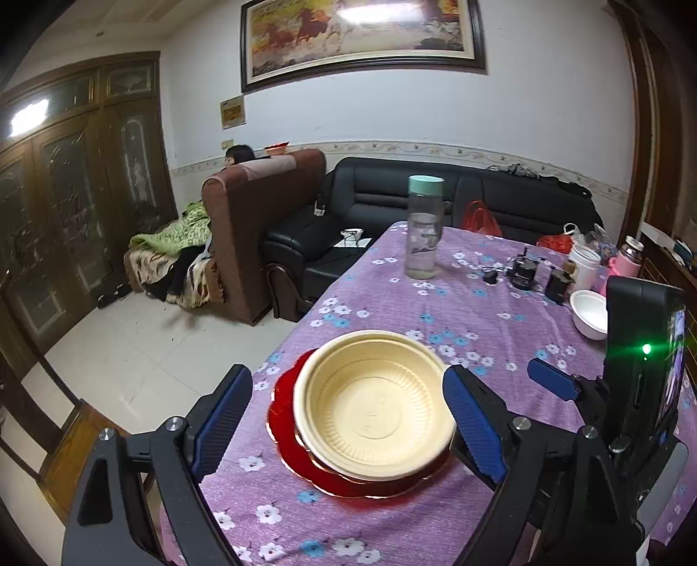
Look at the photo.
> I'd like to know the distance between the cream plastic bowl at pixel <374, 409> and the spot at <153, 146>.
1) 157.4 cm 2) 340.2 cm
2
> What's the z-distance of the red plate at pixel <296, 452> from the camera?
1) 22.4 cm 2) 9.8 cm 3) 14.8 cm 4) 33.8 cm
1
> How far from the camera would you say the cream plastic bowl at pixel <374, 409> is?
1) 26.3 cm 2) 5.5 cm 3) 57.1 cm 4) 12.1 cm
1
